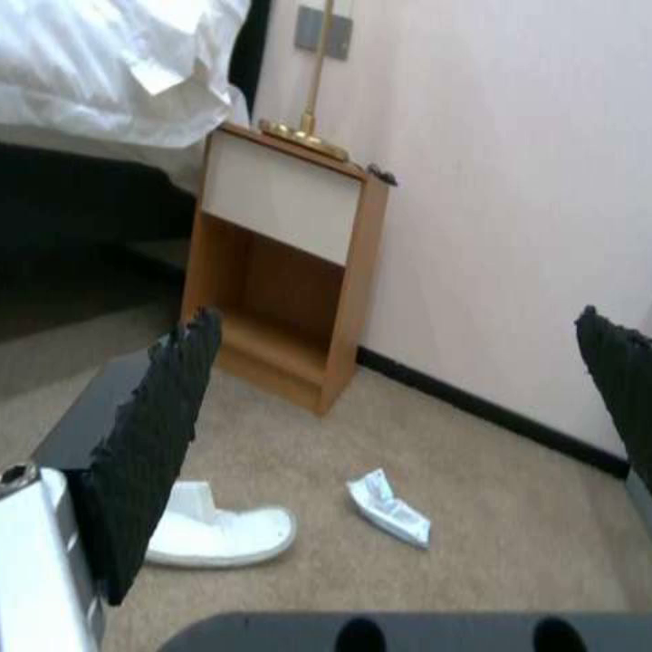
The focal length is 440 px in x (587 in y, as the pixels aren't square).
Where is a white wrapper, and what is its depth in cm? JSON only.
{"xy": [372, 494], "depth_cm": 79.2}
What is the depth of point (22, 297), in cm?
107.5
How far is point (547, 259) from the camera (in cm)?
126.7
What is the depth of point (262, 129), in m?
1.05
